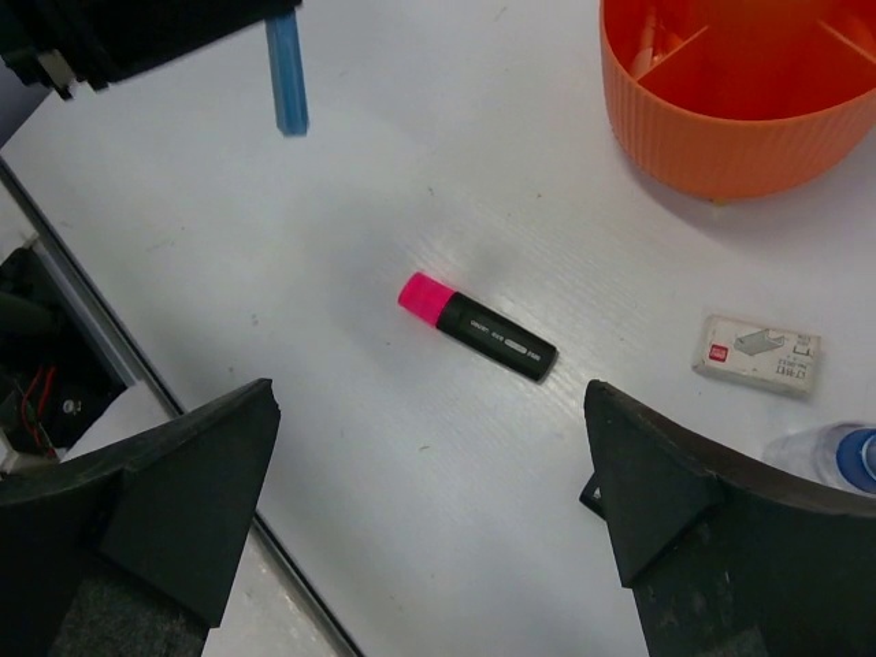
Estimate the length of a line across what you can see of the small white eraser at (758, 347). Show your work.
Physical size ≈ 3.1 cm
Endpoints: (751, 384), (763, 325)
Apparent size = √((763 − 751)² + (384 − 325)²) = 60 px
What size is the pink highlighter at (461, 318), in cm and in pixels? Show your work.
Physical size ≈ 10.6 cm
Endpoints: (405, 287), (550, 367)
Apparent size = √((550 − 405)² + (367 − 287)²) = 166 px
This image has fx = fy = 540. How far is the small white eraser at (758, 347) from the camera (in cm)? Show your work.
Distance from the camera = focal length × physical size / apparent size = 540 × 3.1 / 60 = 27.9 cm
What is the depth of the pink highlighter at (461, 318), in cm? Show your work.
Distance from the camera = focal length × physical size / apparent size = 540 × 10.6 / 166 = 34.5 cm
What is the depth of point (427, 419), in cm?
33.6
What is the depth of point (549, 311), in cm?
33.1
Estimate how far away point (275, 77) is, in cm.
22.0
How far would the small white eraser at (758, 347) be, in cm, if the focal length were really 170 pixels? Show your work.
Distance from the camera = focal length × physical size / apparent size = 170 × 3.1 / 60 = 8.8 cm
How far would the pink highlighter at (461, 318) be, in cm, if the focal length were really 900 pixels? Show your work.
Distance from the camera = focal length × physical size / apparent size = 900 × 10.6 / 166 = 57.5 cm
